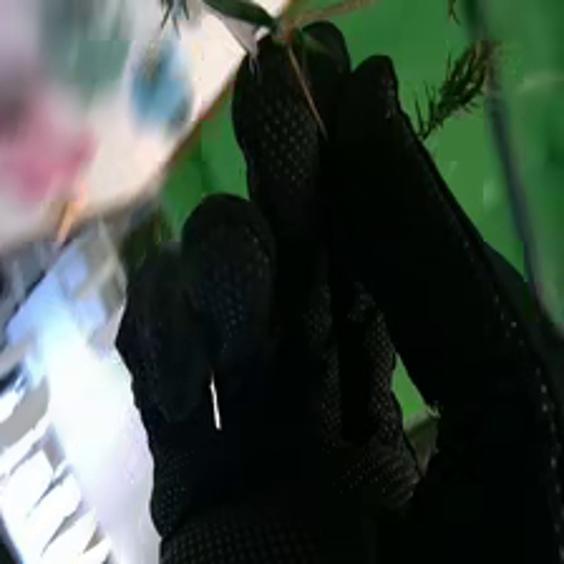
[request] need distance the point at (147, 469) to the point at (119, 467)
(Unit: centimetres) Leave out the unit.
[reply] 31.4
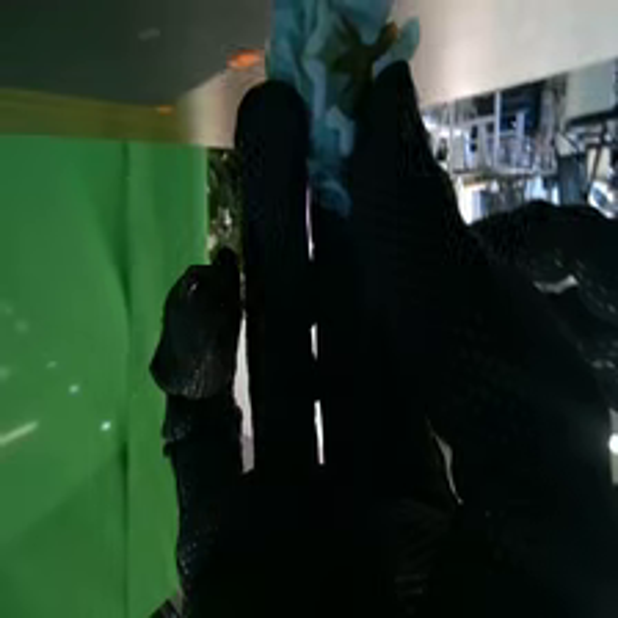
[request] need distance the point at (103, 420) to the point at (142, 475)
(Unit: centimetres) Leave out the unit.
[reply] 19.4
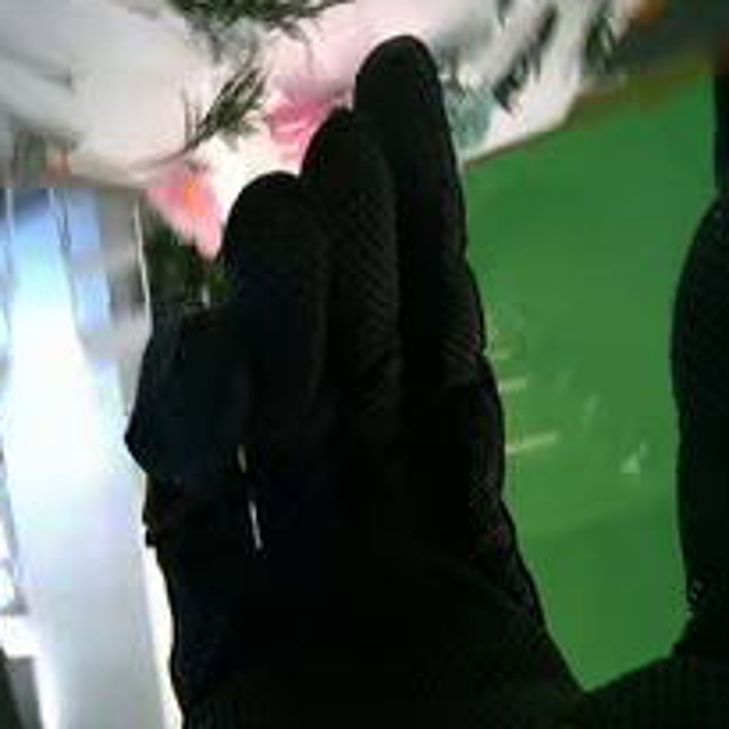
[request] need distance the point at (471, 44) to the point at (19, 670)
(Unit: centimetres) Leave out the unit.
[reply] 418.3
